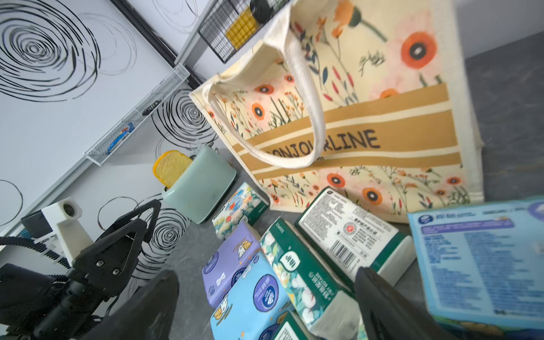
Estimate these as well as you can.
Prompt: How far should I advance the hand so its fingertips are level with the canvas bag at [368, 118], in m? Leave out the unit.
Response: 0.159

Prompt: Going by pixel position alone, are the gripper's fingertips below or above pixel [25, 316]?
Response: Above.

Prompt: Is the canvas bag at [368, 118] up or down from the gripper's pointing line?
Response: up

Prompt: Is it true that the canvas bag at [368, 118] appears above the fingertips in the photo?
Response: Yes.

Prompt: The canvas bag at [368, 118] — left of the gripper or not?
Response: No.

